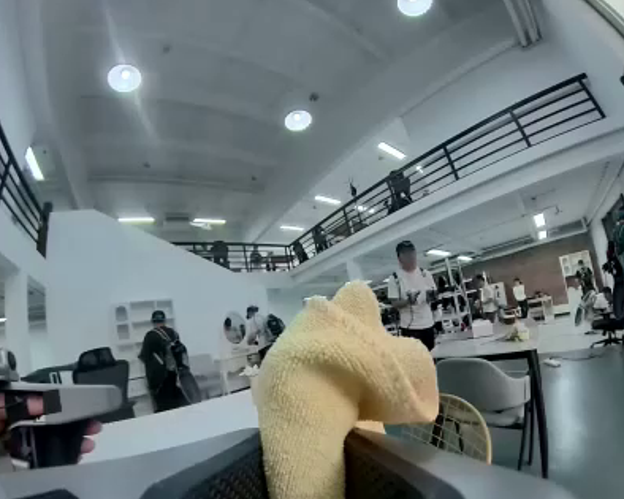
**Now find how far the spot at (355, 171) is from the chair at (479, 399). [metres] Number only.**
6.03

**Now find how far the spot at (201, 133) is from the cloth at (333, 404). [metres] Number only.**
6.23

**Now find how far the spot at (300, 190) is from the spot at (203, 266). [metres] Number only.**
3.54

